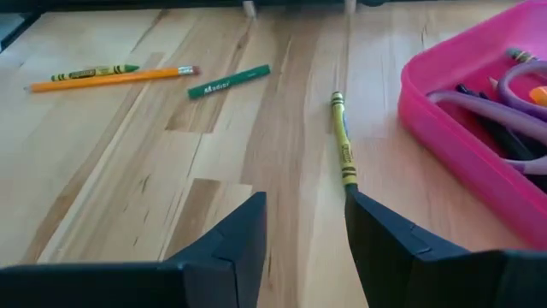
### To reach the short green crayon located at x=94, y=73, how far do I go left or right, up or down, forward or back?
left: 196 millimeters, up: 36 millimeters, forward: 194 millimeters

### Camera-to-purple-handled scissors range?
178 millimeters

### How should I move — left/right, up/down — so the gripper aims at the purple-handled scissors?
right: 136 millimeters, up: 26 millimeters

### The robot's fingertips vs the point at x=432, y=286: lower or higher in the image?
higher

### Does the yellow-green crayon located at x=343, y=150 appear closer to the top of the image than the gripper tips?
yes

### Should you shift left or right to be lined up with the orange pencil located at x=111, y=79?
left

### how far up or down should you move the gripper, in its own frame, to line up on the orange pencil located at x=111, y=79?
up: 31 millimeters

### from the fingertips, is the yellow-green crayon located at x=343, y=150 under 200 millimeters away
yes

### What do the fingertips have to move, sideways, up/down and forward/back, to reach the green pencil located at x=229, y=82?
left: 53 millimeters, up: 30 millimeters, forward: 155 millimeters

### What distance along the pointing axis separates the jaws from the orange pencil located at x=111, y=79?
185 millimeters

